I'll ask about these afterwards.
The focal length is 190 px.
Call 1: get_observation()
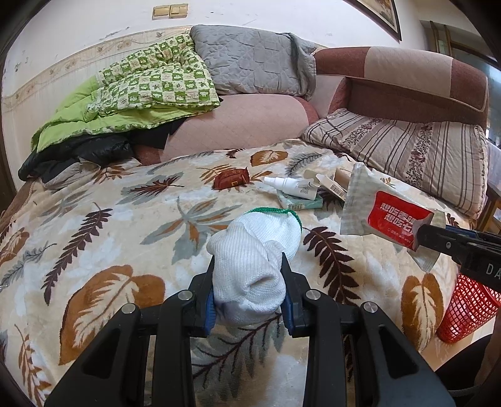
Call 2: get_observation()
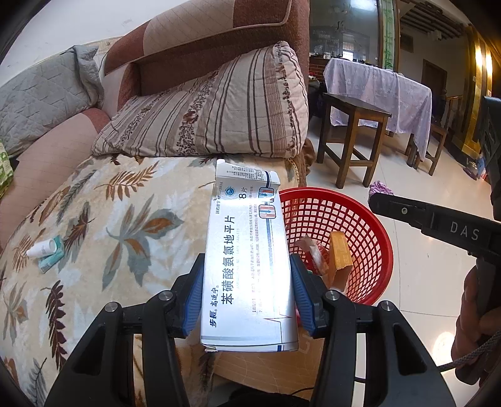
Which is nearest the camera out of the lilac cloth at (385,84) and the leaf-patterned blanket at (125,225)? the leaf-patterned blanket
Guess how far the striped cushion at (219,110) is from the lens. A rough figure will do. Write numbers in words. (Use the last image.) forty centimetres
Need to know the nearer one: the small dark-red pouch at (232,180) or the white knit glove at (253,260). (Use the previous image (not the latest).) the white knit glove
